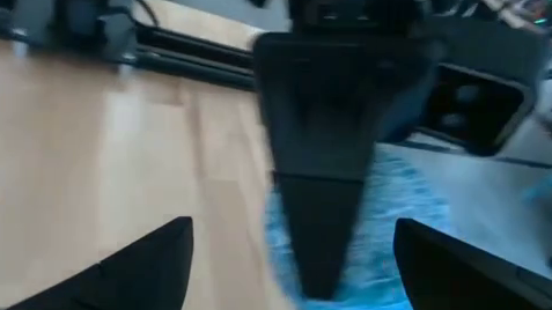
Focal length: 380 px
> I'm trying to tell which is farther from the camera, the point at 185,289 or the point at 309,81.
Of the point at 185,289 and the point at 309,81, the one farther from the camera is the point at 309,81.
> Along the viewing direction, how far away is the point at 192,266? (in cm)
The range from the camera to the point at 192,266 is 32.2 cm.
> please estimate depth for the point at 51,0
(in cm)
The camera is separated from the point at 51,0 by 42.7 cm.
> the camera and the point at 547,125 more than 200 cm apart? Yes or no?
Yes
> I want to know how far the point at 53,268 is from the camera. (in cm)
Along the camera's viewing axis, the point at 53,268 is 26.8 cm out.
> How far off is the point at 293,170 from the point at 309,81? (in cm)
The point at 293,170 lies at a distance from the point at 309,81 of about 3.3 cm.
